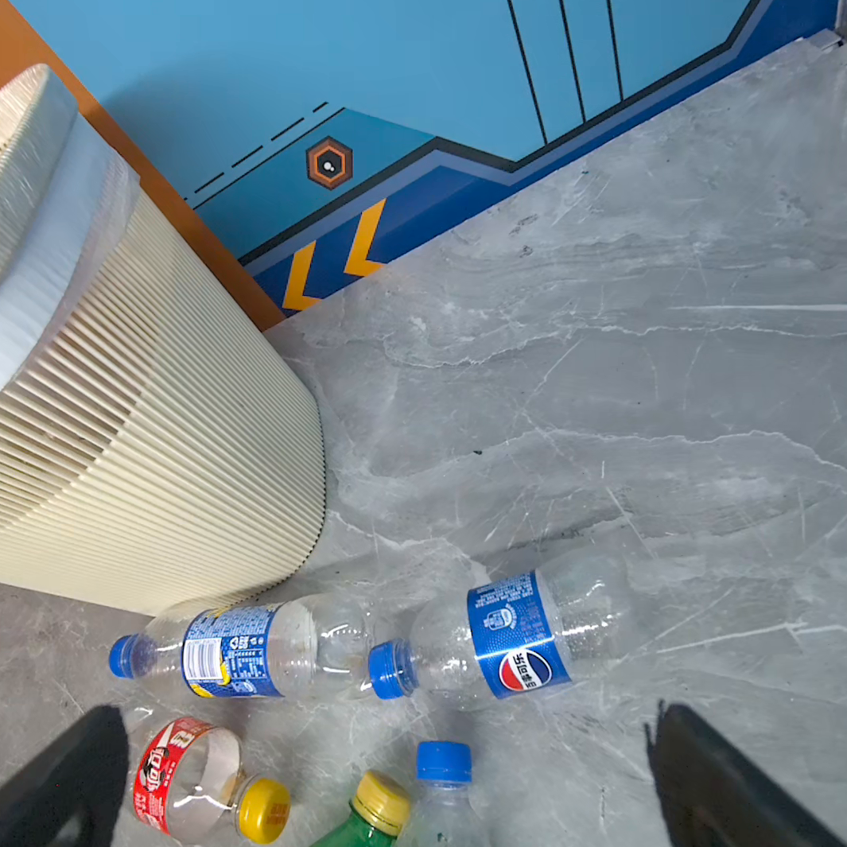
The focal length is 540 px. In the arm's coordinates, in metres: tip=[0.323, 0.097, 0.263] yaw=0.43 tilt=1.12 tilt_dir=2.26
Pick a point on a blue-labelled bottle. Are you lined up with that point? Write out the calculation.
Blue-labelled bottle: pixel (290, 648)
Going straight down, the gripper lands at: (609, 781)
Gap right in the picture: about -0.162 m
Gap up in the picture: about 0.067 m
Picture right, in the arm's axes = (cos(yaw), sin(yaw)) = (cos(0.43), sin(0.43)) = (0.909, 0.417)
Picture up, in the arm's axes = (-sin(yaw), cos(yaw)) = (-0.417, 0.909)
Move = gap right * picture right + gap up * picture up = -0.162 * (0.909, 0.417) + 0.067 * (-0.417, 0.909) = (-0.175, -0.007) m
New position = tip + move = (0.323, 0.097) + (-0.175, -0.007) = (0.148, 0.090) m
Distance to move = sqrt((-0.175)^2 + (-0.007)^2) = 0.175 m
Lined up (within 0.02 m)? 0.175 >= 0.02, so no
